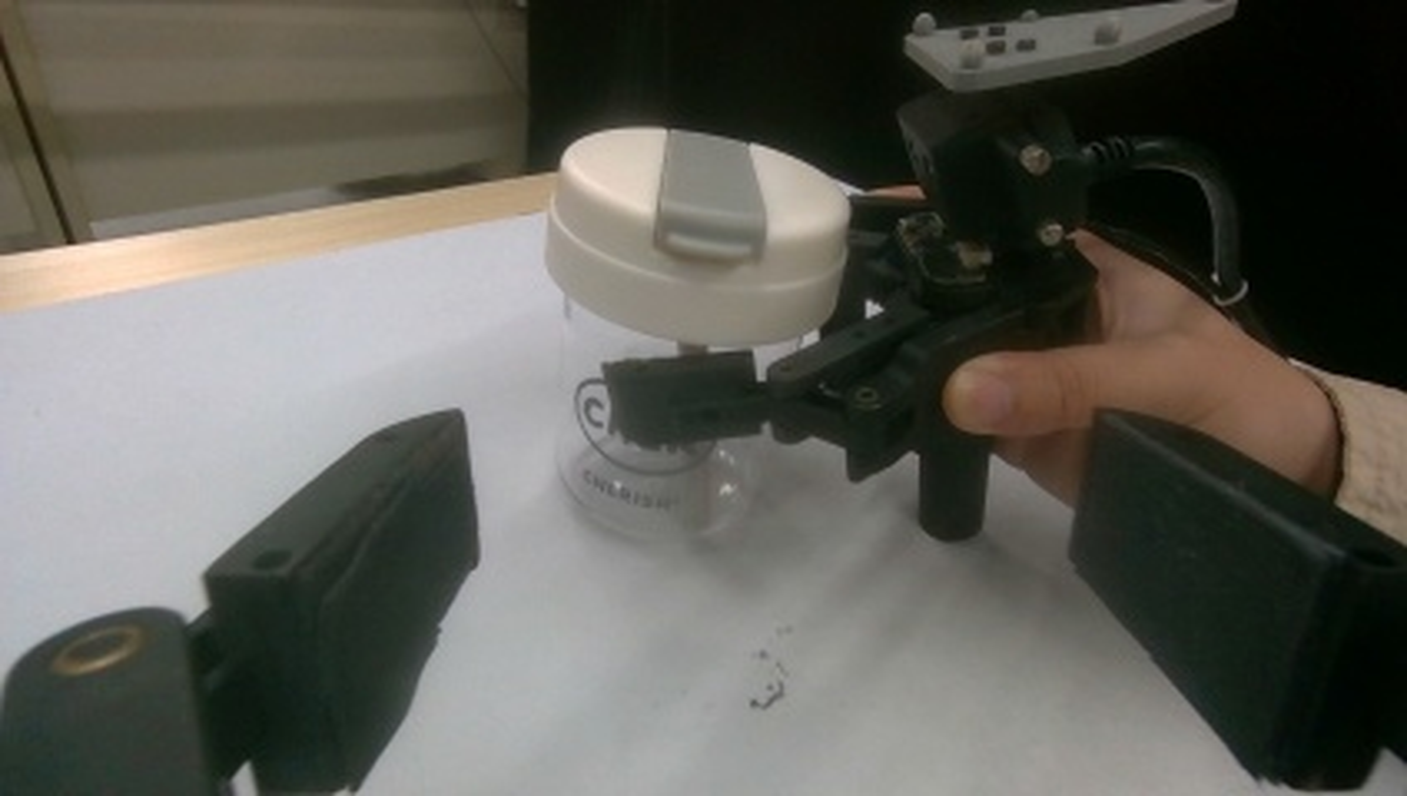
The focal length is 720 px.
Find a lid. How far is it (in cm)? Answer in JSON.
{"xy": [695, 220], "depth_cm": 16.2}
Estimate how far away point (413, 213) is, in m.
0.468
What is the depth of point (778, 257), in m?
0.170
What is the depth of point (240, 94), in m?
1.299
